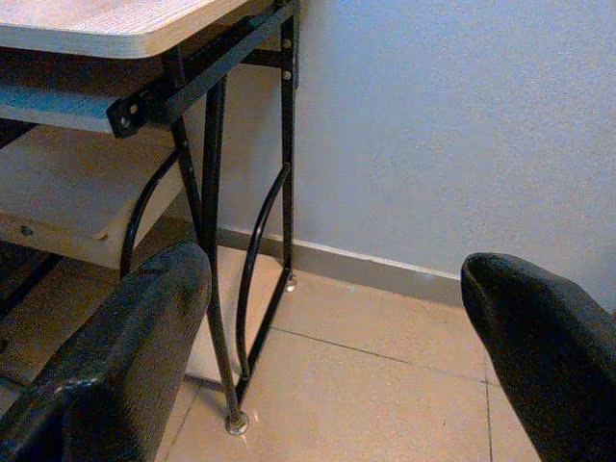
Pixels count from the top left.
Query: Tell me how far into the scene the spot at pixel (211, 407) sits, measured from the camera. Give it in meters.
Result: I'd say 0.802 meters.
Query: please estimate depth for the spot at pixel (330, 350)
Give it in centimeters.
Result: Its depth is about 87.5 centimeters.
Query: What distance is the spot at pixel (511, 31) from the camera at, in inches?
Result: It's roughly 21.8 inches from the lens.
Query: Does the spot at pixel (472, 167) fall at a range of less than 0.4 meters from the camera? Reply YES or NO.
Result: NO
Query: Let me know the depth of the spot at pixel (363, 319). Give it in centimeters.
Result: That's 91.6 centimeters.
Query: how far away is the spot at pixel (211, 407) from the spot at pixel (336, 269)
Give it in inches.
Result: It's about 16.6 inches.
